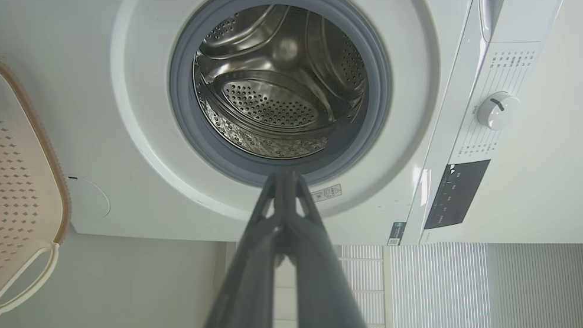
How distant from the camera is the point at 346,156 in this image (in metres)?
0.513

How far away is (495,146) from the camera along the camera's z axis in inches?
19.53

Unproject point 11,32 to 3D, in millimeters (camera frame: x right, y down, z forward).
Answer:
(-409, -193, 395)

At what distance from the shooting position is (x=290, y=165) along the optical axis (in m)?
0.546

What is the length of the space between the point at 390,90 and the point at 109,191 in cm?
54.4

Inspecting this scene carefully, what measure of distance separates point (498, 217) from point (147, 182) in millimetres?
707

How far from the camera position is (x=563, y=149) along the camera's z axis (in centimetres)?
50.5

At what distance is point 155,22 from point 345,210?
444mm

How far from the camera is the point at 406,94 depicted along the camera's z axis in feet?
1.451

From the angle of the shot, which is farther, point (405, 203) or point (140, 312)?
point (140, 312)

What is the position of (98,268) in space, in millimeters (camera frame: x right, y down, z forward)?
(-512, 276, 747)

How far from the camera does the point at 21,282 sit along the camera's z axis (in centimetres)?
51.5

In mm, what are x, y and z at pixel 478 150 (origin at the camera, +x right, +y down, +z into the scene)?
(323, -22, 499)

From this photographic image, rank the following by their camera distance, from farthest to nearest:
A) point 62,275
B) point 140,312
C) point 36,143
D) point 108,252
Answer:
point 140,312
point 108,252
point 62,275
point 36,143

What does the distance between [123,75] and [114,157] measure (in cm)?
15.3

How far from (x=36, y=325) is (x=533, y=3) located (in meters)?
1.018

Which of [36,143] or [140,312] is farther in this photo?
[140,312]

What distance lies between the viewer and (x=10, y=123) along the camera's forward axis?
0.389 m

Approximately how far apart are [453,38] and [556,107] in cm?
23.6

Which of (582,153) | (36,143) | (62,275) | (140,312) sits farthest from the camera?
(140,312)

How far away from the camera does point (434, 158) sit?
497 mm

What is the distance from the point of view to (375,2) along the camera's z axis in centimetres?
38.3
